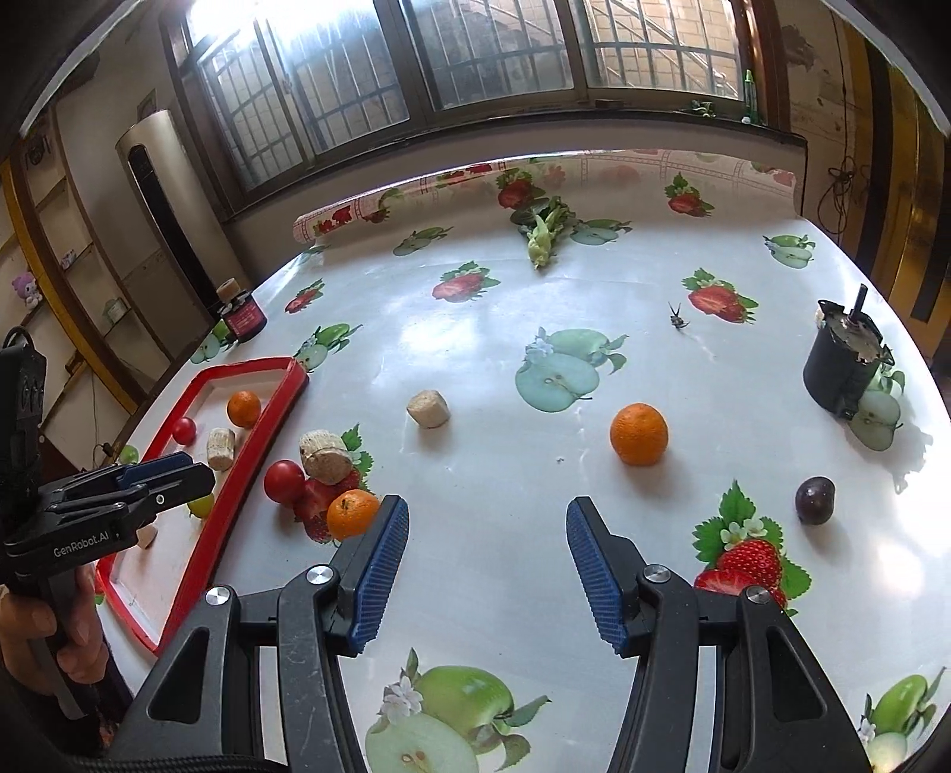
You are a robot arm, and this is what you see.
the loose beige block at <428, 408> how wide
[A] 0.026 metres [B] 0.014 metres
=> A
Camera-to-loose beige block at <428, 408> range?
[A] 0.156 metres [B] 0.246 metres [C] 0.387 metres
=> B
